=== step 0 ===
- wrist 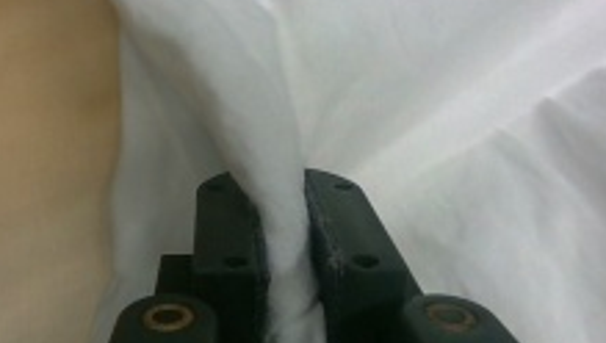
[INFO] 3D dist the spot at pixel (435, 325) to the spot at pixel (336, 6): 3.3 inches.
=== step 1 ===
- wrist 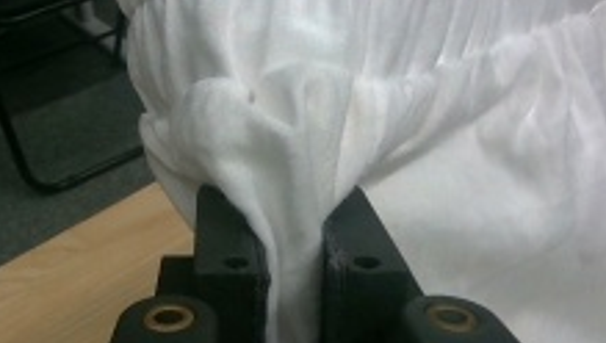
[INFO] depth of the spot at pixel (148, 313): 2.8 inches.
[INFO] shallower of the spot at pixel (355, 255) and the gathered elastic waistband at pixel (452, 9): The spot at pixel (355, 255).
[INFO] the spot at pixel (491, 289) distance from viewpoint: 5.3 inches.
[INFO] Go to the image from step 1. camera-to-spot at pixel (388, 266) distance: 3.2 inches.
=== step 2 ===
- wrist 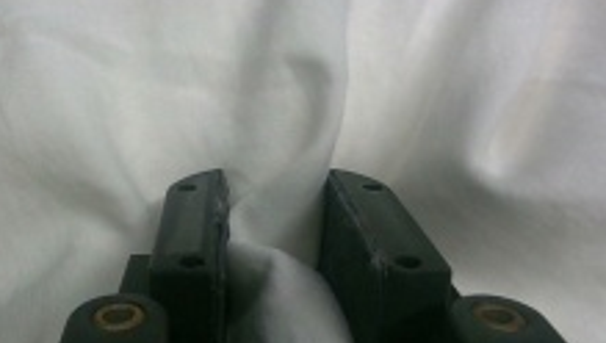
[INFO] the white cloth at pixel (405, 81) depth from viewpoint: 5.7 inches.
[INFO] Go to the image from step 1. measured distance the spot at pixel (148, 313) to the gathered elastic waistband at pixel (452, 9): 4.0 inches.
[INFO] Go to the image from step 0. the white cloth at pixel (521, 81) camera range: 5.4 inches.
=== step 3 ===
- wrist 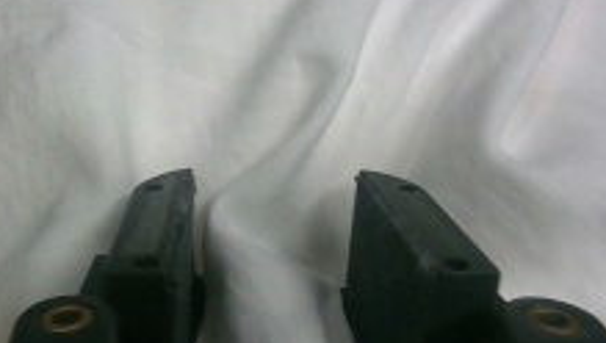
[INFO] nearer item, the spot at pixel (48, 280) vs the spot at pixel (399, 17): The spot at pixel (48, 280).
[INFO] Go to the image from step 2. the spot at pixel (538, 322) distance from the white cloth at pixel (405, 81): 3.1 inches.
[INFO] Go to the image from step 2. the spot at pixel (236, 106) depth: 5.1 inches.
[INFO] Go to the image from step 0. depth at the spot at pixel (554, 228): 4.5 inches.
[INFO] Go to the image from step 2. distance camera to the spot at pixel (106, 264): 4.1 inches.
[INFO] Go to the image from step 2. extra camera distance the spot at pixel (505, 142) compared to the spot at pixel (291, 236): 1.1 inches.
